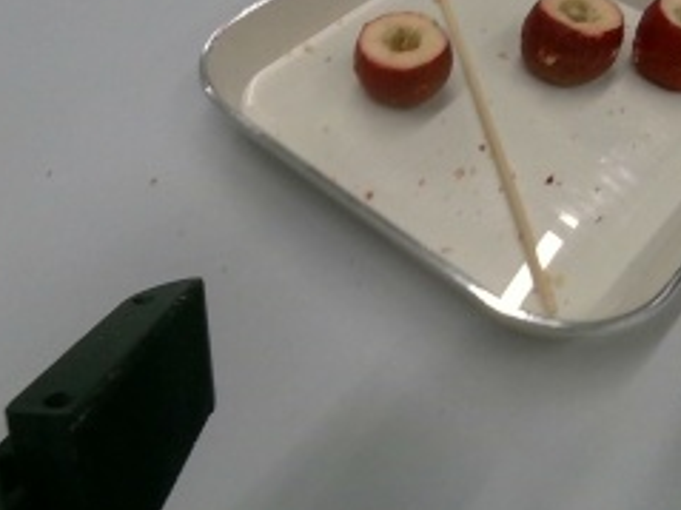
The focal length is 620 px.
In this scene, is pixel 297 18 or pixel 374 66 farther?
pixel 297 18

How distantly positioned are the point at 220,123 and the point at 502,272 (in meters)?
0.10

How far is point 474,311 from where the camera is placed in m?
0.15

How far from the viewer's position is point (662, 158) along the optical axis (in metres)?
0.18

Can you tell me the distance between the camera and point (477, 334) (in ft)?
0.50

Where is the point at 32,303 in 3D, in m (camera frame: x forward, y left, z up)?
(0.166, 0.079, -0.013)

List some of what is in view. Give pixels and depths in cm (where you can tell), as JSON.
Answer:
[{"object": "tray", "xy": [323, 152]}, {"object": "skewer", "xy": [494, 146], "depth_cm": 18.1}]

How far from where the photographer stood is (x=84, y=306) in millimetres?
165

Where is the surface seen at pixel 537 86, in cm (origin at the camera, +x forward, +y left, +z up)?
(19.7, -6.4, 5.4)

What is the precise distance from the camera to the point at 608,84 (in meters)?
0.20

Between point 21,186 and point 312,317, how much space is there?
9.9 centimetres

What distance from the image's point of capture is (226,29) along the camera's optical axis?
0.20m

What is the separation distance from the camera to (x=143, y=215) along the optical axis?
180 mm

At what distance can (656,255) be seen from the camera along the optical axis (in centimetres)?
15.8

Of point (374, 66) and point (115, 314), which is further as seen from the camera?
point (374, 66)

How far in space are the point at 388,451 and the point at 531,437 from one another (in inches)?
1.28

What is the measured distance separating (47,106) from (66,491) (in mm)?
175

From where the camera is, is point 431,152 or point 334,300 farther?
point 431,152
